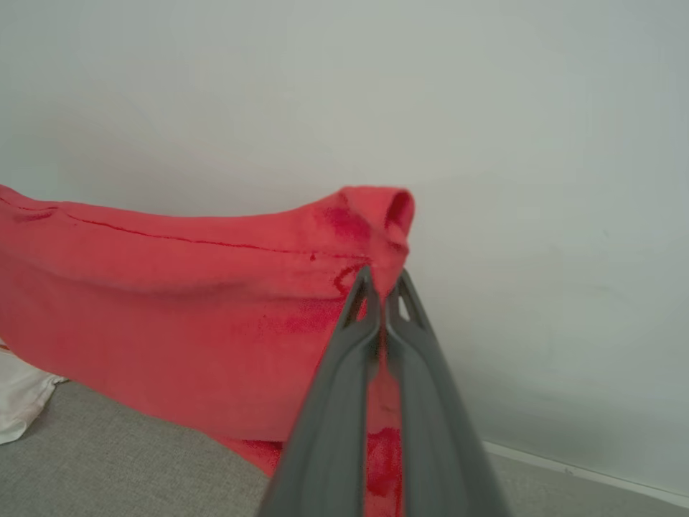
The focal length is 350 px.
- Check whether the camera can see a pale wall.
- Yes.
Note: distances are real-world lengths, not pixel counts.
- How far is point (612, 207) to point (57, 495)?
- 393 mm.
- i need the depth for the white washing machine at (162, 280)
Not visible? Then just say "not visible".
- not visible
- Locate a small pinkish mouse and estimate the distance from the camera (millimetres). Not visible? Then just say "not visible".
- not visible
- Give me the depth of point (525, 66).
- 186 mm.
